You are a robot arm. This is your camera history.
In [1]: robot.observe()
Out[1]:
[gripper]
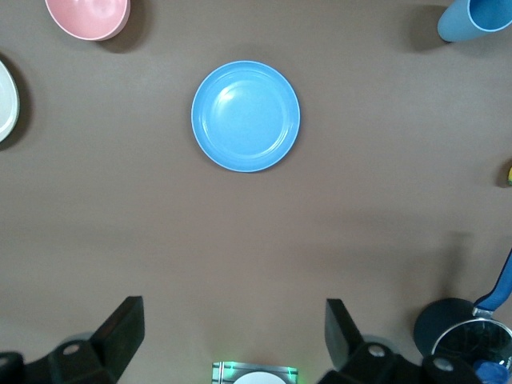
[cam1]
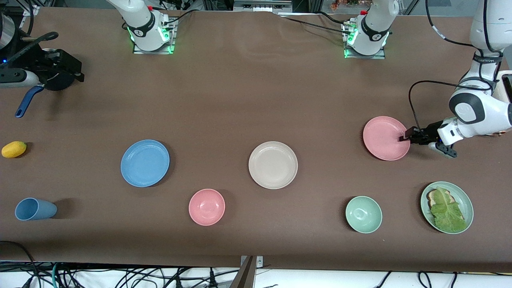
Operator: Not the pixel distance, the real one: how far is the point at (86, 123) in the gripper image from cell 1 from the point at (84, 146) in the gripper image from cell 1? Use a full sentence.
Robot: The vector from the point at (86, 123) in the gripper image from cell 1 to the point at (84, 146) in the gripper image from cell 1 has a length of 44 millimeters.
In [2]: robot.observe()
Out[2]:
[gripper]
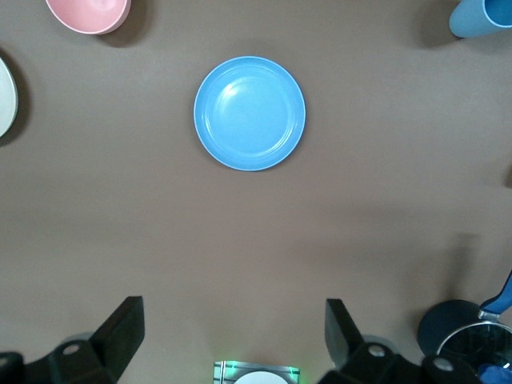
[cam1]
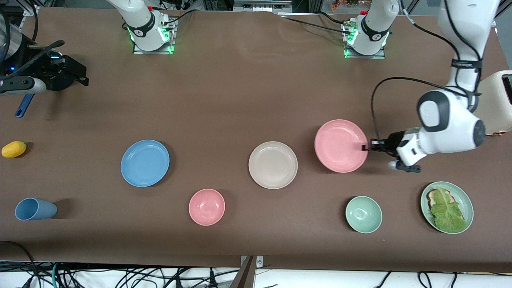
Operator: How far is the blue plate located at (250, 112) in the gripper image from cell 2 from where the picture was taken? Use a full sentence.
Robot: The z-distance from the camera to the blue plate located at (250, 112) in the gripper image from cell 2 is 563 millimeters.
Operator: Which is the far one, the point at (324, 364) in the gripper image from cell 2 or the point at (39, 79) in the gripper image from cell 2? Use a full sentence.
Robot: Between the point at (324, 364) in the gripper image from cell 2 and the point at (39, 79) in the gripper image from cell 2, the one lying at greater depth is the point at (324, 364) in the gripper image from cell 2.
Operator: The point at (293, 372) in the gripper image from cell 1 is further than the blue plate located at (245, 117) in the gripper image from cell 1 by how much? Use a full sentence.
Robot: The offset in depth of the point at (293, 372) in the gripper image from cell 1 relative to the blue plate located at (245, 117) in the gripper image from cell 1 is 119 millimeters.
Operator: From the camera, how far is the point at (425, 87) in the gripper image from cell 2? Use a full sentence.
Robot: Along the camera's viewing axis, the point at (425, 87) in the gripper image from cell 2 is 552 millimeters out.
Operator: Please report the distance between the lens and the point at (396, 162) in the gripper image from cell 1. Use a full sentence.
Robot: The range from the camera to the point at (396, 162) in the gripper image from cell 1 is 597 millimeters.
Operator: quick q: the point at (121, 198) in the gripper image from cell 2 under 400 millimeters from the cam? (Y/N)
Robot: N.
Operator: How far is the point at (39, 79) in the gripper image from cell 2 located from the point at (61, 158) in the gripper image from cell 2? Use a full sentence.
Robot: The real-world distance between the point at (39, 79) in the gripper image from cell 2 and the point at (61, 158) in the gripper image from cell 2 is approximately 148 millimeters.
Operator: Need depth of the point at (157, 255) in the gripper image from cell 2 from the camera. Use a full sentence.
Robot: Seen from the camera, the point at (157, 255) in the gripper image from cell 2 lies at a depth of 638 millimeters.
